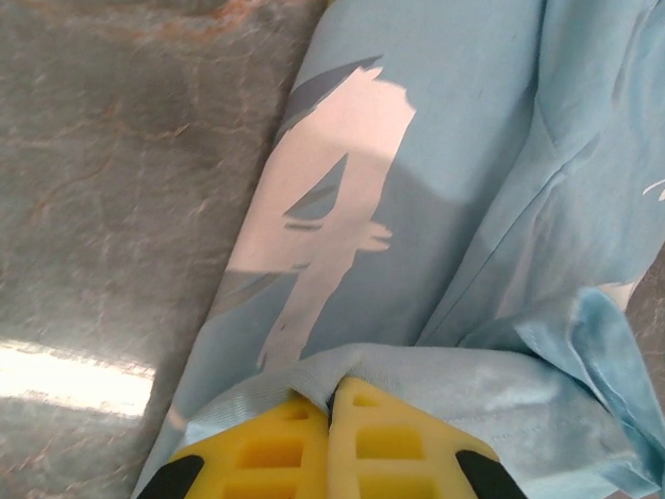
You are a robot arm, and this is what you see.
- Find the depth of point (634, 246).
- 20.1 centimetres.
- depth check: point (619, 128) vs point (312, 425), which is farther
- It would be point (619, 128).
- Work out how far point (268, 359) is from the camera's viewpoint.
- Roughly 15.9 centimetres from the viewpoint.
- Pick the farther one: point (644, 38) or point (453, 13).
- Point (644, 38) is the farther one.
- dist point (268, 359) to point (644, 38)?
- My estimate is 19.8 centimetres.
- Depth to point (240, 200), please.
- It's about 14.3 centimetres away.
